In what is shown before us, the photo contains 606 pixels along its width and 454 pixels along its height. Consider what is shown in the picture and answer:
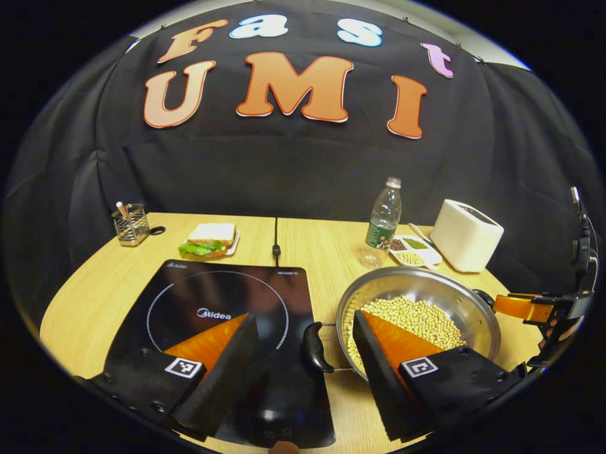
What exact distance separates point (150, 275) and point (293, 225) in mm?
446

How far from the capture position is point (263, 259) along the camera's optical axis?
45.2cm

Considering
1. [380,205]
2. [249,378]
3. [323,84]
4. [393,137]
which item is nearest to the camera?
[249,378]

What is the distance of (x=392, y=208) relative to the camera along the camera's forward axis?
0.385m

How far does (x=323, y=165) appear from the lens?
0.636 metres

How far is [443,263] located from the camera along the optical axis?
464mm

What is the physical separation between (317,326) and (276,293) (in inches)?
3.89

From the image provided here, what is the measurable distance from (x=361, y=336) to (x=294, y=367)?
12.7 centimetres

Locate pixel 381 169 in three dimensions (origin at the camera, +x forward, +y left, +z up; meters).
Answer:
(0.634, -0.271, 0.225)

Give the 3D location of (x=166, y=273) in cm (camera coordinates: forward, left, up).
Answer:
(29.6, 24.7, -9.5)

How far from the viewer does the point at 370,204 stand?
2.320ft

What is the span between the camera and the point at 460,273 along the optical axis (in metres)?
0.419

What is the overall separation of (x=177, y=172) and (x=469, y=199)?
47.89 inches

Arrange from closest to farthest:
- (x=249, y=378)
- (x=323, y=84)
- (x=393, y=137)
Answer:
(x=249, y=378), (x=323, y=84), (x=393, y=137)

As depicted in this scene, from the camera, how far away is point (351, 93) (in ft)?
1.637

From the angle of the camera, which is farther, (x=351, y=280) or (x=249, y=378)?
(x=351, y=280)

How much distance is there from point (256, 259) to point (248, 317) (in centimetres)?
31.8

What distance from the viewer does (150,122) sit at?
0.497 meters

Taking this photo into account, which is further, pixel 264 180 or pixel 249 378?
pixel 264 180

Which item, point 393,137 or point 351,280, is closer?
point 351,280

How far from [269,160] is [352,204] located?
0.337 m

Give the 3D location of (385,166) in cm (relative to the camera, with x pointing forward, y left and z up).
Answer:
(62.8, -28.4, 23.8)

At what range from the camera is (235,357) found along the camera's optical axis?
0.088m
